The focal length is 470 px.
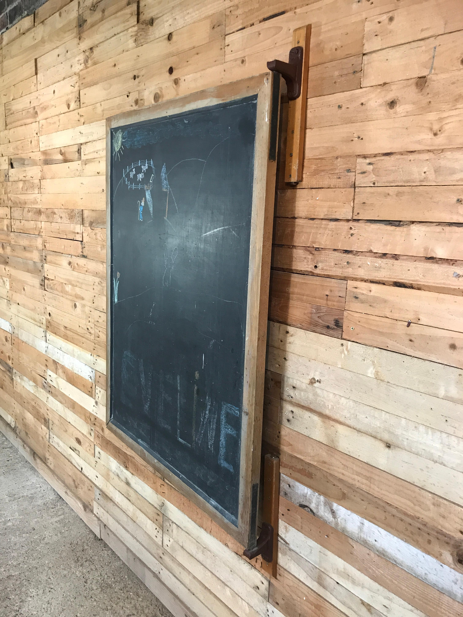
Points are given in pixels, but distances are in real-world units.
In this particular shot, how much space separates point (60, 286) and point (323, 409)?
1951 millimetres

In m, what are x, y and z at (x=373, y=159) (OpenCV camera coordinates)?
(0.39, -0.41, 1.28)

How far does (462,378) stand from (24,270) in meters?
2.96

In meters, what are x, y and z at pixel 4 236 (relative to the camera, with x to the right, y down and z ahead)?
(-1.71, -0.54, 3.52)

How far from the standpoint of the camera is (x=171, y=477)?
1925 mm

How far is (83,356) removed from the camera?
267 cm

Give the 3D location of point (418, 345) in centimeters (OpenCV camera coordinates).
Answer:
(49, 10, 122)

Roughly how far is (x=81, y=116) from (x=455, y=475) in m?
2.37

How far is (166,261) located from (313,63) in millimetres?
862

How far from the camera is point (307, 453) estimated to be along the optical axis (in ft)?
5.00

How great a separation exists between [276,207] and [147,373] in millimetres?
932

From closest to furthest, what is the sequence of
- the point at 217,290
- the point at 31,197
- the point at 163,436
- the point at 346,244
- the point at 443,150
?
the point at 443,150, the point at 346,244, the point at 217,290, the point at 163,436, the point at 31,197

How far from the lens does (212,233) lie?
1.60 meters

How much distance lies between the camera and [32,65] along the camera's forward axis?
293 centimetres

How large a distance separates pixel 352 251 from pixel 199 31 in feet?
3.52

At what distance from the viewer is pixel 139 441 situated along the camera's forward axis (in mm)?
2127

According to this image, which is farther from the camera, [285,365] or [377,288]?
[285,365]

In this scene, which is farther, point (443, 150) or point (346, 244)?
point (346, 244)

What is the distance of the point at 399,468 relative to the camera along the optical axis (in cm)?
129

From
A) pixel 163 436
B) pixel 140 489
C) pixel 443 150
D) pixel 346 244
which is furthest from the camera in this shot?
pixel 140 489

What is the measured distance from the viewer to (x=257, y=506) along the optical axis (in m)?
1.58

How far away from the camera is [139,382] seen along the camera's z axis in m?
2.09

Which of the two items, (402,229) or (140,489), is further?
(140,489)
